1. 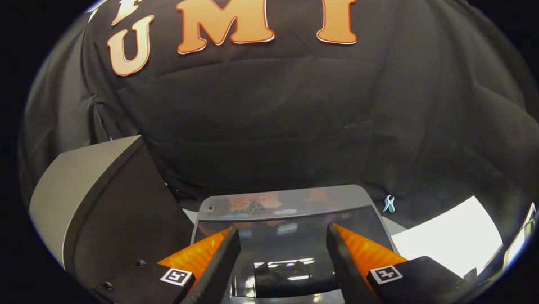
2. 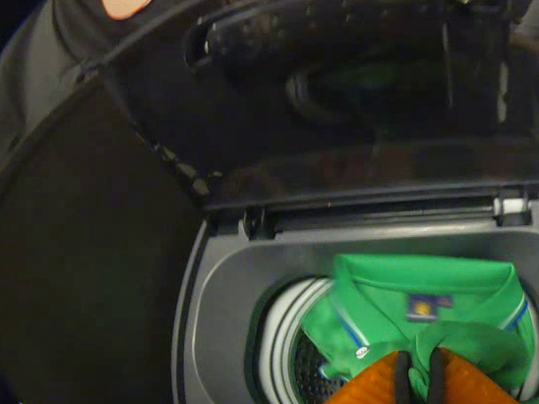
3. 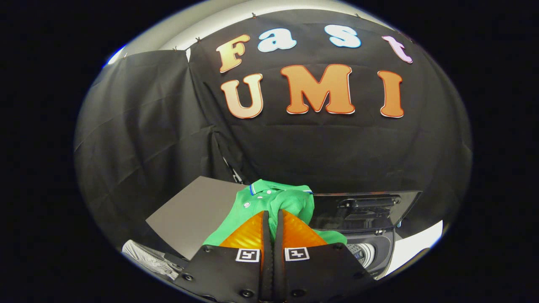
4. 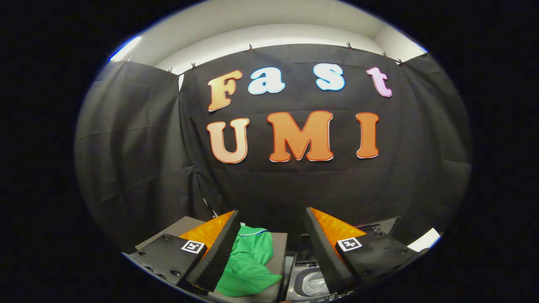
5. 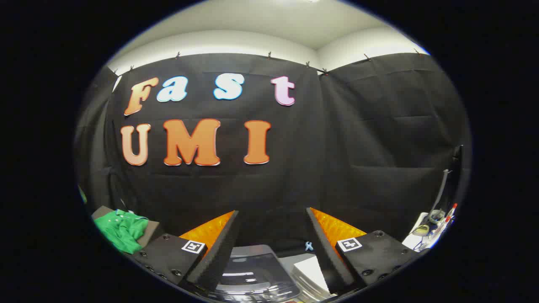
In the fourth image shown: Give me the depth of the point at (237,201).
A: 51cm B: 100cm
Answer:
B
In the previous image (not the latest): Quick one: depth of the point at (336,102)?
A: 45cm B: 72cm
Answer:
B
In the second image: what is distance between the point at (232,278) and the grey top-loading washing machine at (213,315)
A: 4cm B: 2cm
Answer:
A
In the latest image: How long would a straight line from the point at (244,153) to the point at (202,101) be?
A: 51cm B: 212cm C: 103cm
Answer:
A
